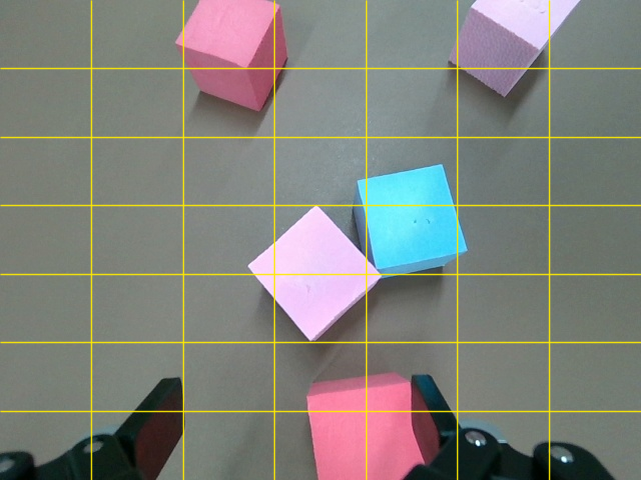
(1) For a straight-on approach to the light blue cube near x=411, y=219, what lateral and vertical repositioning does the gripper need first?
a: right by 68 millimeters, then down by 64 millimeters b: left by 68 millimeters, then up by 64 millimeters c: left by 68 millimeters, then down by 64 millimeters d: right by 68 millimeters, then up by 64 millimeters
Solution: d: right by 68 millimeters, then up by 64 millimeters
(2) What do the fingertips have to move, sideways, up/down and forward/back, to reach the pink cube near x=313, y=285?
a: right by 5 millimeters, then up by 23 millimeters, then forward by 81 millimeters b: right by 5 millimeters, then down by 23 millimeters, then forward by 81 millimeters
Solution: a: right by 5 millimeters, then up by 23 millimeters, then forward by 81 millimeters
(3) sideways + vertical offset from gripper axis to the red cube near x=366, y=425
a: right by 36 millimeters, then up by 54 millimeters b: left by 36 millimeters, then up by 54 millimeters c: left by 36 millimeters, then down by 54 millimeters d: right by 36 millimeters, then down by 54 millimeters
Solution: d: right by 36 millimeters, then down by 54 millimeters
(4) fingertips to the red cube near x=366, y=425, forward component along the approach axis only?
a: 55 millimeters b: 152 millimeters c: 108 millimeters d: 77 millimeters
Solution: a: 55 millimeters
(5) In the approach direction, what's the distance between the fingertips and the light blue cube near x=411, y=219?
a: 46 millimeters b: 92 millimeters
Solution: b: 92 millimeters
